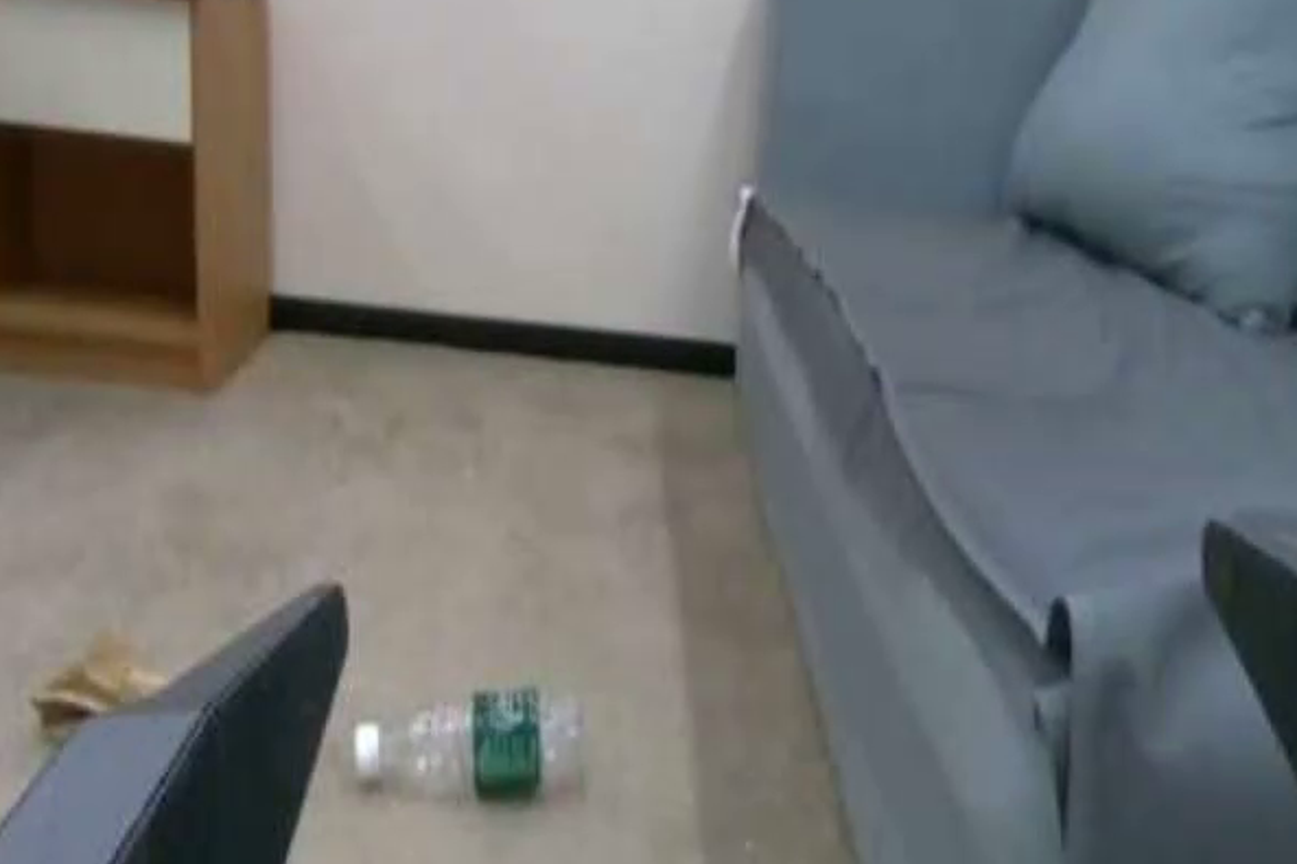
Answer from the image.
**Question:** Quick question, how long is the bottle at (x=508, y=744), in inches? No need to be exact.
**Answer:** About 7 inches

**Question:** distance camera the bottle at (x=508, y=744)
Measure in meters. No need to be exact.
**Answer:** About 0.86 meters

